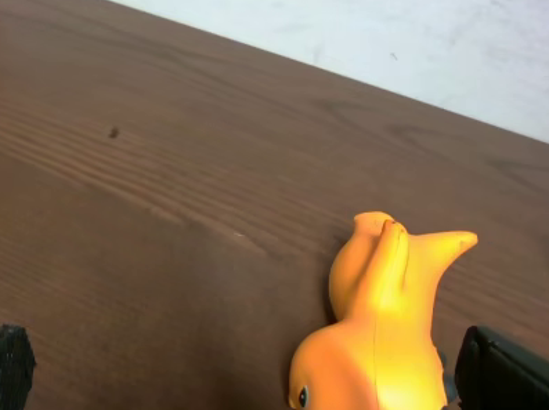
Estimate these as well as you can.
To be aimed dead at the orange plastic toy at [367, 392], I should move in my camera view down.
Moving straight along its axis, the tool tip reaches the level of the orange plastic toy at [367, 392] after 5.9cm.
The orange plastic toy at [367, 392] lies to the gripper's right.
